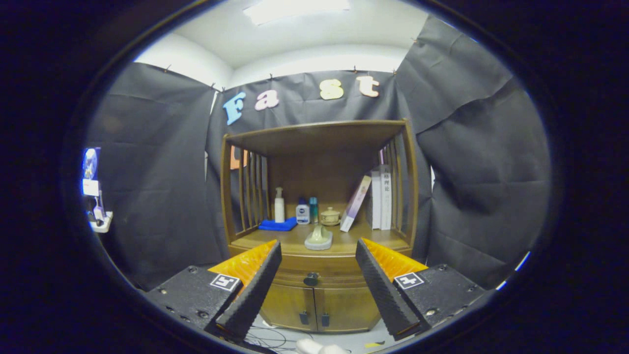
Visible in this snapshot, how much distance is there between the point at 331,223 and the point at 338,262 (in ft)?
0.943

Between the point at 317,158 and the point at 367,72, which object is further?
the point at 367,72

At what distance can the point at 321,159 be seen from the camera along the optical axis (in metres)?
0.730

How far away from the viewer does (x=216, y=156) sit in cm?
111.4

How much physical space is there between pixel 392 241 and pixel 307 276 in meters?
0.272

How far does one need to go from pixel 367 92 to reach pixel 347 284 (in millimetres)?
1317

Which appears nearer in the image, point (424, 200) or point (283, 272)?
point (283, 272)

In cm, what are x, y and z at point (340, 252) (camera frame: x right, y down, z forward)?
(5.6, 22.2, 37.0)

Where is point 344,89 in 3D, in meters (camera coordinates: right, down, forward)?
(0.201, -0.798, 1.032)

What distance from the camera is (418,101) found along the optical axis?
791 millimetres

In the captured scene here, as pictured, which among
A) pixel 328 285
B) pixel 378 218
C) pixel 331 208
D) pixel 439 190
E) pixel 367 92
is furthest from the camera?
pixel 367 92

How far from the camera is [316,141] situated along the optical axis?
1.767ft

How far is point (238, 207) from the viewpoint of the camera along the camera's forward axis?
3.438 feet

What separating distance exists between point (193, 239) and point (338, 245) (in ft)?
3.986

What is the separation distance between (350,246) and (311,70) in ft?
5.207

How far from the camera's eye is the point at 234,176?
3.541 feet

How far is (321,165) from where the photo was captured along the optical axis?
2.392 ft

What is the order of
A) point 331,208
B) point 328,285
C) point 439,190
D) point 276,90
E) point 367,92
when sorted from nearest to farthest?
point 328,285 → point 331,208 → point 439,190 → point 367,92 → point 276,90

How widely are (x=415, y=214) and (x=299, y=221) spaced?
502mm

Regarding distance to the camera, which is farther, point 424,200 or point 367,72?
point 367,72

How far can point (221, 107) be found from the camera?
1.188m

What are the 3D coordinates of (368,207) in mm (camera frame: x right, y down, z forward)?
(203, 132, 621)

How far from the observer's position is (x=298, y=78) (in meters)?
1.108
